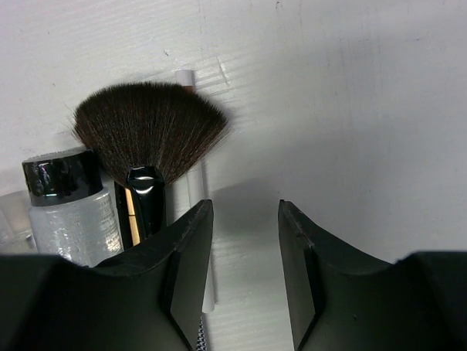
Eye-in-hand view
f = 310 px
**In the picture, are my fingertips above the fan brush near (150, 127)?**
no

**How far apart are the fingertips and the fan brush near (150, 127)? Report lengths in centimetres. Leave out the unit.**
5.8

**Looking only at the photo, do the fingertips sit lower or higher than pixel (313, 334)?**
higher

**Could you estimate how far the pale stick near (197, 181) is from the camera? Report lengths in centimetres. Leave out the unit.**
15.5

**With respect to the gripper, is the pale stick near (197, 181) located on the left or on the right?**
left

